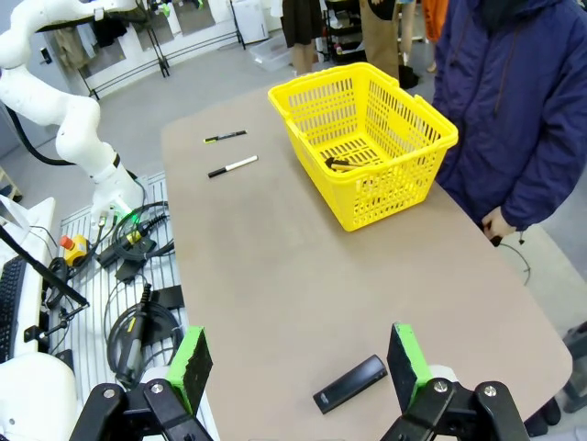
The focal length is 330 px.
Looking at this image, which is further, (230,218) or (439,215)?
(230,218)

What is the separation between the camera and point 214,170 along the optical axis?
2.798 feet

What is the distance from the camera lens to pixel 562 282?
1360 mm

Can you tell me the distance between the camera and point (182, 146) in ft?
3.132

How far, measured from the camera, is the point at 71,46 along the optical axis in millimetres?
2817

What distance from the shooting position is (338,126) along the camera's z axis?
0.804 meters

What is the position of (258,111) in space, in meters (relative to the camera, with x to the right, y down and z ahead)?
(-0.110, -0.371, 1.002)

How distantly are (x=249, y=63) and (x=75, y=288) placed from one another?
3.248 metres

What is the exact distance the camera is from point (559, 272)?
1.398 m

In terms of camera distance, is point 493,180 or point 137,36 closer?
point 493,180

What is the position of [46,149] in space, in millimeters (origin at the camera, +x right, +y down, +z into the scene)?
(-3088, -998, 3258)

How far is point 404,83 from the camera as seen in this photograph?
2571 mm

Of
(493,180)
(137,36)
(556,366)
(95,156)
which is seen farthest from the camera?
(137,36)

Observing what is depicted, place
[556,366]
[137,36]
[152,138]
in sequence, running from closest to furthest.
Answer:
[556,366] < [152,138] < [137,36]

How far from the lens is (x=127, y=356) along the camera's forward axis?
2.155ft

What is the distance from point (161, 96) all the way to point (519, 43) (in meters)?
3.578

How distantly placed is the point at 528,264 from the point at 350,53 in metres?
2.490

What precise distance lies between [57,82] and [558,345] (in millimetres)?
4613

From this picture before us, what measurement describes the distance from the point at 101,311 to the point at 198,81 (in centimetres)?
318.9

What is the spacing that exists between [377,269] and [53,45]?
424.2 centimetres

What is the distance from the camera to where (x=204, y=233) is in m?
0.720

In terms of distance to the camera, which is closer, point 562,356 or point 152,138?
point 562,356

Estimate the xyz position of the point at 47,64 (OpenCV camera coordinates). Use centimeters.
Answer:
(-288.0, -192.3, 276.6)
